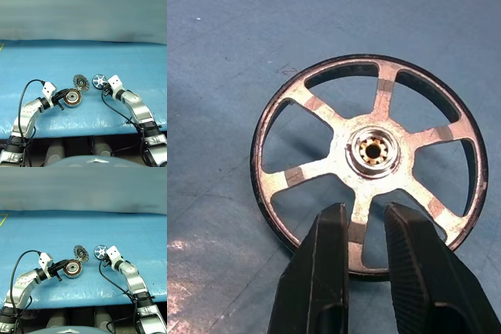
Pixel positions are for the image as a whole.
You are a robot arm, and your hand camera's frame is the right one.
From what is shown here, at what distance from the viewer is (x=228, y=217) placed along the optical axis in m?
0.117

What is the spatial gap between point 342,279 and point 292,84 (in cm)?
7.0

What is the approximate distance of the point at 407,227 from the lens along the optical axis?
7.9 cm

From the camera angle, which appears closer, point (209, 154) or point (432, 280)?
point (432, 280)

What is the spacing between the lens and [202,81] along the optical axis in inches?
6.11

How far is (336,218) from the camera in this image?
8.4cm

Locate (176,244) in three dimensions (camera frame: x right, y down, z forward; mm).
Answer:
(-57, 28, 108)

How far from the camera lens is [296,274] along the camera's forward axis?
0.219ft

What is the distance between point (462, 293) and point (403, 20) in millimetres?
235

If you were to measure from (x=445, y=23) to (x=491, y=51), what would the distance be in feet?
0.147

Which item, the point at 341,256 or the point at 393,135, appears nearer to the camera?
the point at 341,256

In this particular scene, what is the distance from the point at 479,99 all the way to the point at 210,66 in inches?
6.71

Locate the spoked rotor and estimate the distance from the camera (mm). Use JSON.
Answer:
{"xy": [373, 151], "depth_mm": 107}

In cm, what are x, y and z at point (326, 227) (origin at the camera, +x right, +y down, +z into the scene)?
(-0.2, 1.6, 8.0)

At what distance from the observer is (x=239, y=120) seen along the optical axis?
0.146 m

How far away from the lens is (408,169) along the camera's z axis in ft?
0.347

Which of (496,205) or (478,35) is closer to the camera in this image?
(496,205)

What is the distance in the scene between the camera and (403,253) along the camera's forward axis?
2.98 inches
